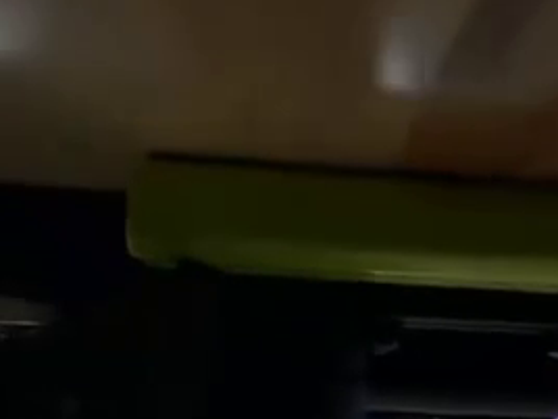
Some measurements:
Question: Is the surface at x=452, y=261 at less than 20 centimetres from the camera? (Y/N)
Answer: Y.

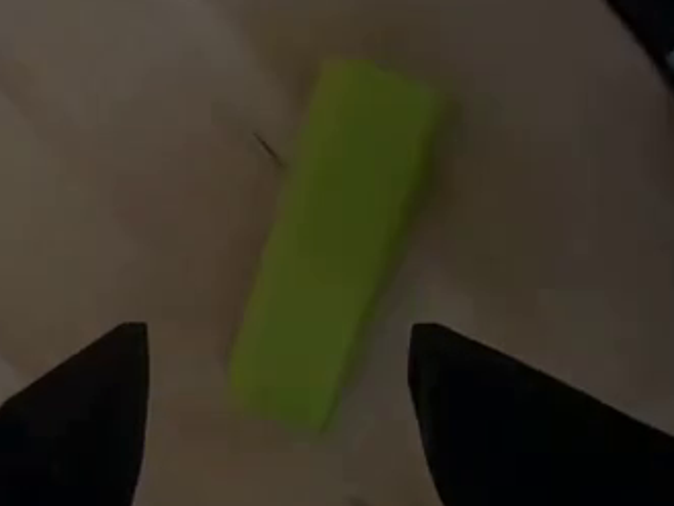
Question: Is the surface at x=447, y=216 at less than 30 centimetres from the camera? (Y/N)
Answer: Y.

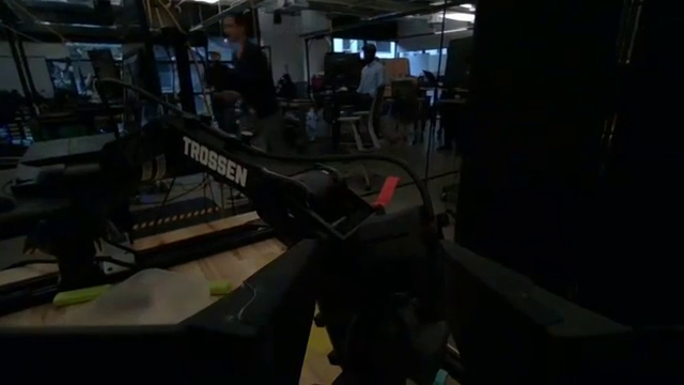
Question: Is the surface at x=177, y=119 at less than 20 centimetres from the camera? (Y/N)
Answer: N.

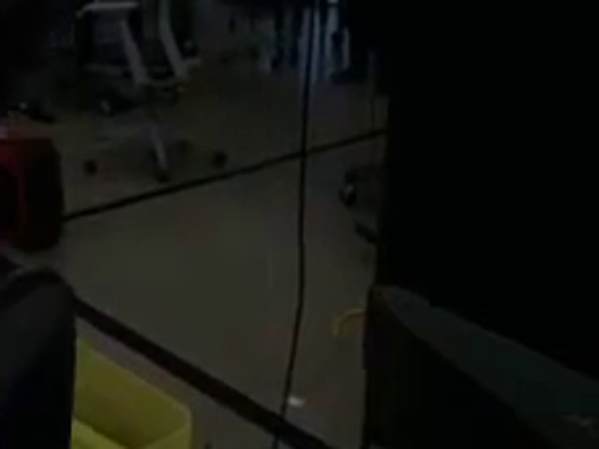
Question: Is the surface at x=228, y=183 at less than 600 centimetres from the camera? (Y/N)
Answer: Y.

